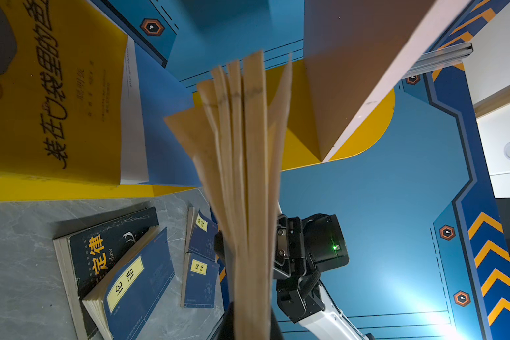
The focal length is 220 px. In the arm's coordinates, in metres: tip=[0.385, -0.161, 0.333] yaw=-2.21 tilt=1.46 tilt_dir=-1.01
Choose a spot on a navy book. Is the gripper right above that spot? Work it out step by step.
Navy book: at (137, 288)
Where the gripper would land: left of the picture
Gap right in the picture: about 0.242 m
Gap up in the picture: about 0.117 m
Picture right, in the arm's axes = (cos(yaw), sin(yaw)) = (cos(-2.21), sin(-2.21)) = (-0.597, -0.803)
Picture up, in the arm's axes = (-sin(yaw), cos(yaw)) = (0.803, -0.597)
Move = gap right * picture right + gap up * picture up = 0.242 * (-0.597, -0.803) + 0.117 * (0.803, -0.597) = (-0.051, -0.264) m
Goal = tip + move = (0.385, -0.161) + (-0.051, -0.264) = (0.334, -0.425) m
Length of the move = sqrt((-0.051)^2 + (-0.264)^2) = 0.269 m
Lined up (within 0.02 m)? 0.269 >= 0.02, so no
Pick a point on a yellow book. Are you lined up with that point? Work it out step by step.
Yellow book: at (27, 89)
Where the gripper would land: left of the picture
Gap right in the picture: about -0.075 m, ignoring height (the point only appears right of the landing spot because of the viewpoint)
Gap up in the picture: about 0.121 m
Picture right, in the arm's axes = (cos(yaw), sin(yaw)) = (cos(-2.21), sin(-2.21)) = (-0.597, -0.803)
Picture up, in the arm's axes = (-sin(yaw), cos(yaw)) = (0.803, -0.597)
Move = gap right * picture right + gap up * picture up = -0.075 * (-0.597, -0.803) + 0.121 * (0.803, -0.597) = (0.142, -0.012) m
Goal = tip + move = (0.385, -0.161) + (0.142, -0.012) = (0.527, -0.173) m
Length of the move = sqrt(0.142^2 + (-0.012)^2) = 0.143 m
Lined up (within 0.02 m)? 0.143 >= 0.02, so no
